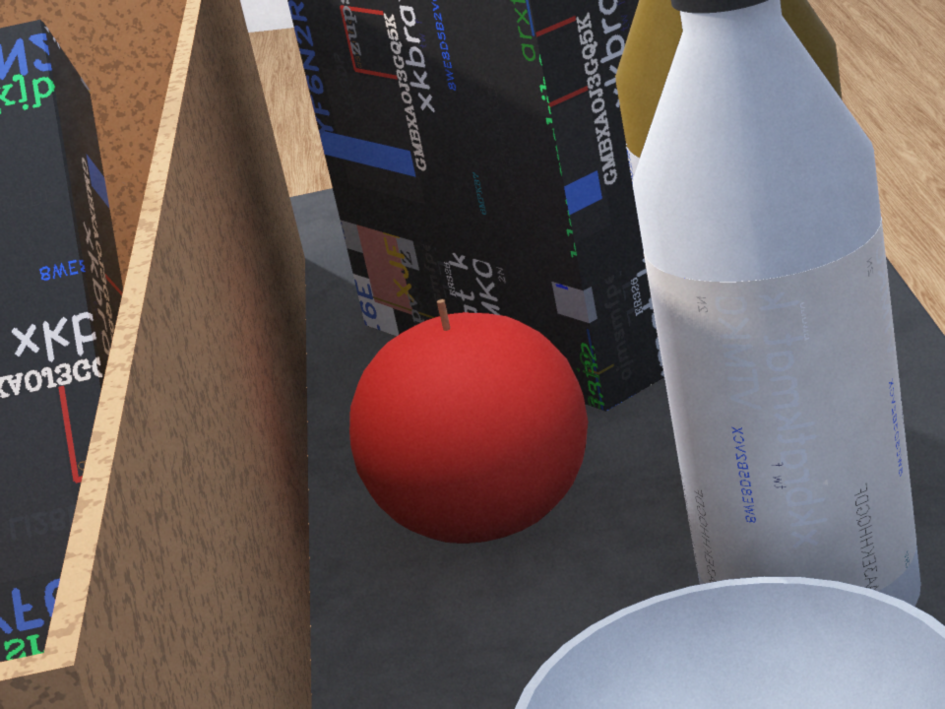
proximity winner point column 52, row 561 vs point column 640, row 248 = point column 52, row 561
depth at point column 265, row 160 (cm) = 80.3
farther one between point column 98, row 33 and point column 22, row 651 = point column 98, row 33
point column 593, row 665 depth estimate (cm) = 50.6
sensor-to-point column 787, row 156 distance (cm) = 48.1
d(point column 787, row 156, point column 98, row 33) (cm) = 45.2
